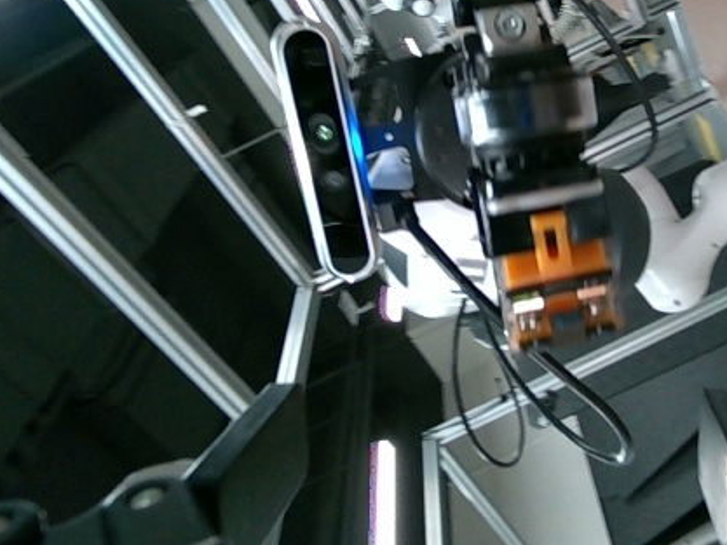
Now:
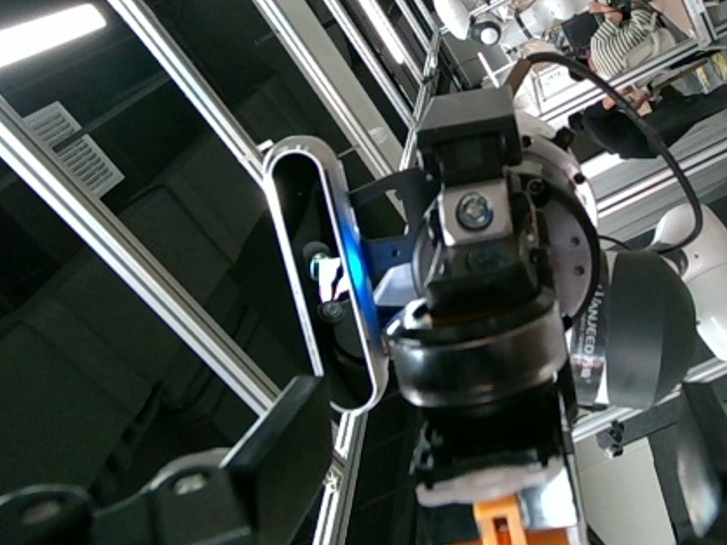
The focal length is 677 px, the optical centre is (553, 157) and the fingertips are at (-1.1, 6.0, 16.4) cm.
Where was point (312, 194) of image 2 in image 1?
[319, 70]
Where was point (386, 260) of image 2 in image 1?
[379, 143]
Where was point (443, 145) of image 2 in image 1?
out of view
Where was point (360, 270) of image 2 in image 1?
[359, 146]
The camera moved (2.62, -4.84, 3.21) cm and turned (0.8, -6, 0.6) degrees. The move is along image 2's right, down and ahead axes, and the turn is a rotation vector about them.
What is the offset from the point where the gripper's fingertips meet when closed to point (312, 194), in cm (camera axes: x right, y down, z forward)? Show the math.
Match in image 1: (319, 70)
Lens distortion: small
With the camera's turn undone = (319, 70) rotated by (-0.8, 6, -0.6) degrees = (395, 84)
Shift in y = 84 - 194 = -110 px
Pixels from centre = 84 - 157 = -73 px
Depth = (focal length · move down - pixels from centre · move ahead) / shift = (677 · (-4.84) - (-73) · 3.21) / (-110) = (-3276.68 - (-234.33)) / (-110) = -3042.35 / (-110) = 27.7 cm
Right of the camera = (x - centre x) · depth / focal length = (312 - 553) · 27.7 / 677 = -9.9 cm
Down from the camera = (y - centre y) · depth / focal length = (194 - 157) · 27.7 / 677 = 1.5 cm
From the fingertips = (right, down, depth) - fingertips = (-9.9, 1.5, 27.7) - (-1.1, 6.0, 16.4) = (-8.8, -4.5, 11.3) cm
Between the fingers? no
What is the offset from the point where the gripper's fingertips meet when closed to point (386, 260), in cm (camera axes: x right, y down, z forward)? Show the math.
Match in image 1: (379, 143)
Lens distortion: small
With the camera's turn undone = (379, 143) rotated by (-0.8, 6, -0.6) degrees = (453, 154)
Shift in y = 154 - 260 = -106 px
Pixels from centre = 154 - 157 = -3 px
Depth = (focal length · move down - pixels from centre · move ahead) / shift = (677 · (-4.84) - (-3) · 3.21) / (-106) = (-3276.68 - (-9.63)) / (-106) = -3267.05 / (-106) = 30.8 cm
Right of the camera = (x - centre x) · depth / focal length = (386 - 553) · 30.8 / 677 = -7.6 cm
Down from the camera = (y - centre y) · depth / focal length = (260 - 157) · 30.8 / 677 = 4.7 cm
From the fingertips = (right, down, depth) - fingertips = (-7.6, 4.7, 30.8) - (-1.1, 6.0, 16.4) = (-6.5, -1.3, 14.4) cm
Between the fingers? no
